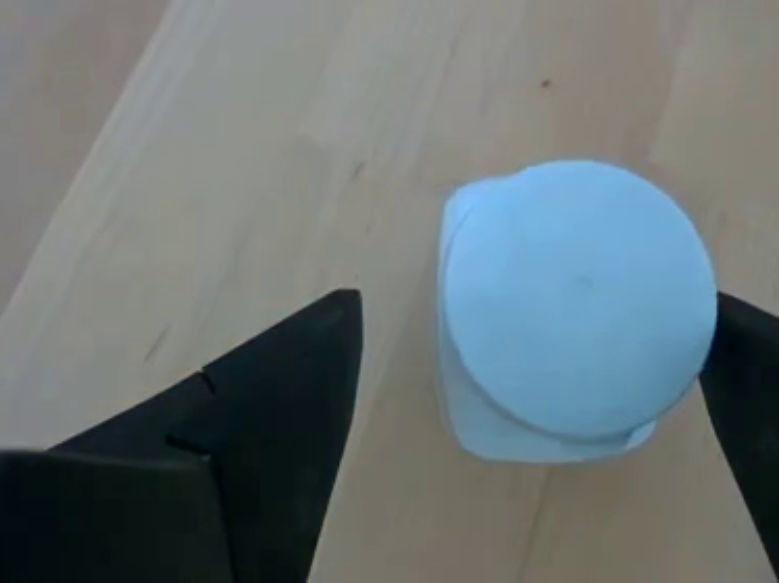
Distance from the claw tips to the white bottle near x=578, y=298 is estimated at 2.1 cm.
